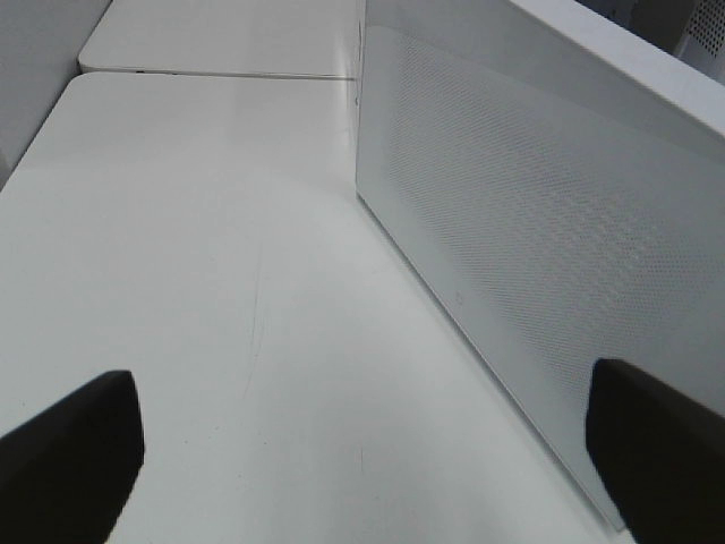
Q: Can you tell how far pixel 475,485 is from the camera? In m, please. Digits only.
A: 0.37
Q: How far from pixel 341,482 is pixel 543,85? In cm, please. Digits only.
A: 27
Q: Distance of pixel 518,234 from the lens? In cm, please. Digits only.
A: 33
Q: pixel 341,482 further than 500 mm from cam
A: No
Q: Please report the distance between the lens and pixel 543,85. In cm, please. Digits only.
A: 28
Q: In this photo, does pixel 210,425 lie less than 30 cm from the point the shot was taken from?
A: No
